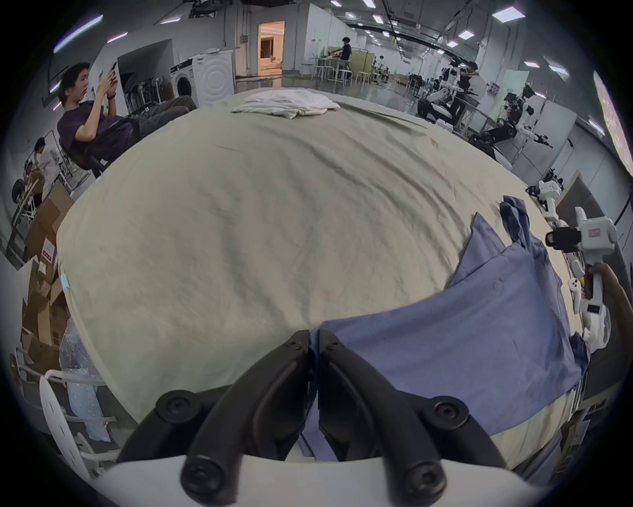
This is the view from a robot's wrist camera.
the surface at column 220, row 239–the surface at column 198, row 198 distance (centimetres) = 9
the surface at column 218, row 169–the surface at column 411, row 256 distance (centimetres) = 30
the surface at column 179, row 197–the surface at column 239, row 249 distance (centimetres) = 14
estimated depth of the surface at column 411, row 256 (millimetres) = 190
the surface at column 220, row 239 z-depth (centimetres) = 18
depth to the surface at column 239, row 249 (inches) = 7
